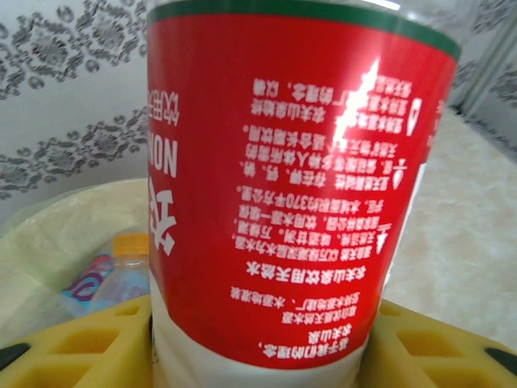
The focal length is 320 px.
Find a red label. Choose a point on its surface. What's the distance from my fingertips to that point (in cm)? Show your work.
Where the fingertips would meet: at (255, 312), depth ≈ 9.4 cm
Red label: at (283, 186), depth ≈ 4.5 cm
Ahead = object depth − fingertip depth = 4.5 − 9.4 = -4.9 cm
Right of the fingertips ≈ 0.3 cm
Down from the fingertips ≈ -3.6 cm
Total distance = √(ahead² + right² + down²) = √((-4.9)² + 0.3² + (-3.6)²) = 6.1 cm
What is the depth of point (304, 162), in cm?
4.4
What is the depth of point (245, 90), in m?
0.043
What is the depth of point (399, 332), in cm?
6.9
